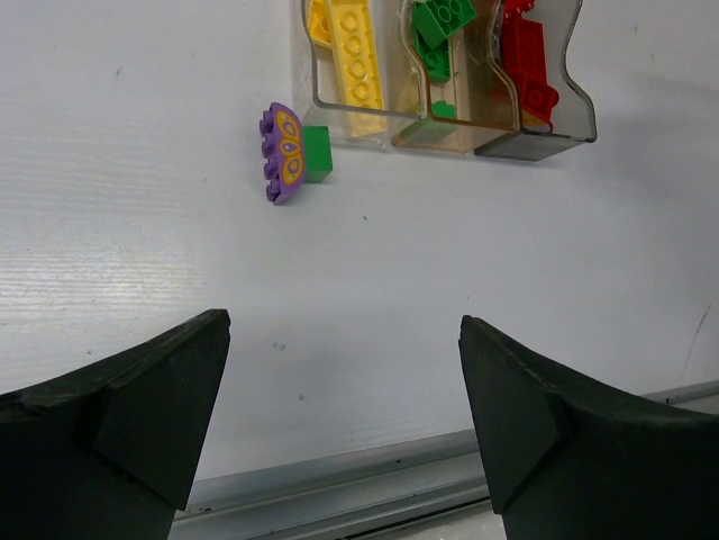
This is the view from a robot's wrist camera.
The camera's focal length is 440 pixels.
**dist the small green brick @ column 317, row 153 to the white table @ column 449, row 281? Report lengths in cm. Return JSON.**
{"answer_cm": 15.2}

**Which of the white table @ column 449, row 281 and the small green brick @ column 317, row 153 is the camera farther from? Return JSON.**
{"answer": "white table"}

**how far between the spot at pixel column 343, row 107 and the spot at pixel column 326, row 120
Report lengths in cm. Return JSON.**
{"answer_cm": 2.6}

